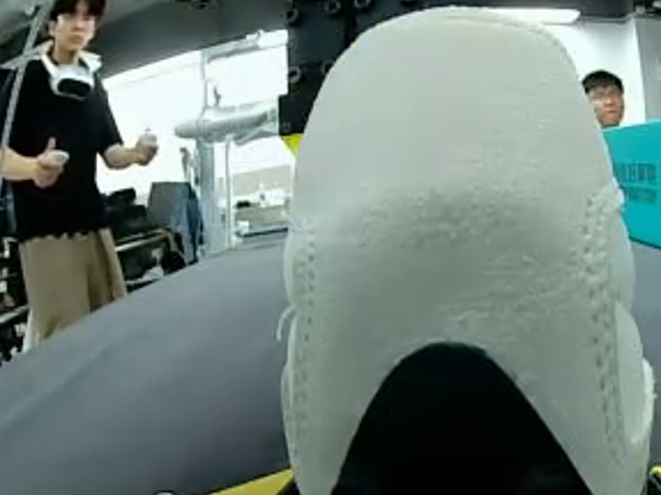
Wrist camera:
Operator: What distance separates pixel (434, 291) from the camera? In cm, please. Return JSON.
Robot: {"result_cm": 6.5}
Operator: Which is closer to the camera if you compare pixel (620, 130) and pixel (454, 314)? Return JSON.
Robot: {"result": "pixel (454, 314)"}
Operator: Pixel (620, 130) is how far from pixel (454, 314)? In cm, please. Return JSON.
Robot: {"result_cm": 55.7}
Operator: i need the depth for pixel (263, 196)
In cm, please. Return JSON.
Robot: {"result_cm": 493.3}
Operator: i need the depth for pixel (272, 210)
In cm, please. Return JSON.
Robot: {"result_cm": 465.7}
